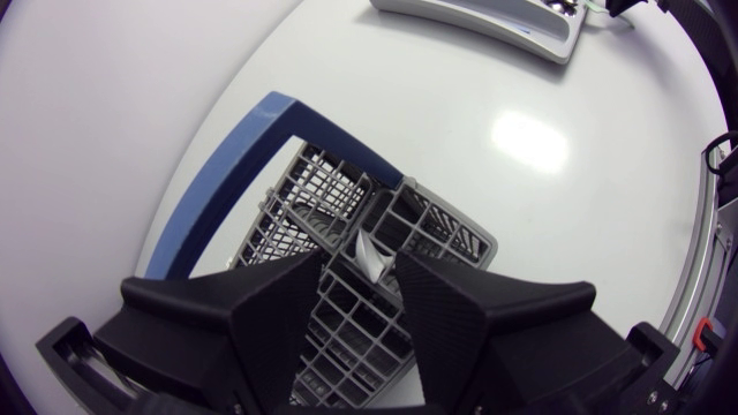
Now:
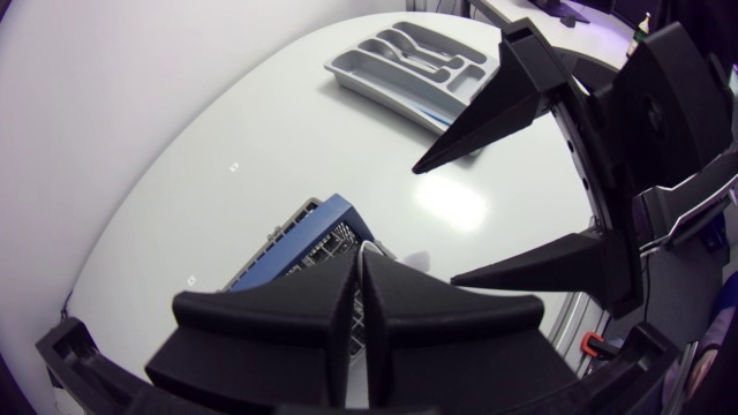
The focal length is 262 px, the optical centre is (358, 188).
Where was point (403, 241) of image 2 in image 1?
[486, 187]
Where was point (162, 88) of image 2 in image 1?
[185, 63]
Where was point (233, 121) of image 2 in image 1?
[267, 76]
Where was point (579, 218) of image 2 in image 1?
[689, 153]
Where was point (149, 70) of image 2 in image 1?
[166, 50]
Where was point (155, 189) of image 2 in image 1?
[196, 166]
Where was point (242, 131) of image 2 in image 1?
[277, 84]
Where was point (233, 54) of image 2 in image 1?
[257, 11]
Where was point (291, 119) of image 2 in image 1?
[328, 57]
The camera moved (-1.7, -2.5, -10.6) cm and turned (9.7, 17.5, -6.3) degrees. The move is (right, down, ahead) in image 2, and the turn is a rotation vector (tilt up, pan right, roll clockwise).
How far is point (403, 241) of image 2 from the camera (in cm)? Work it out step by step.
Same point in image 1: (486, 187)
Lens distortion: too large to triangulate
Estimated depth ~ 36.4 cm
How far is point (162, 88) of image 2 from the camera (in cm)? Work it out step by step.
Same point in image 1: (185, 63)
Lens distortion: too large to triangulate
Estimated depth ~ 47.9 cm
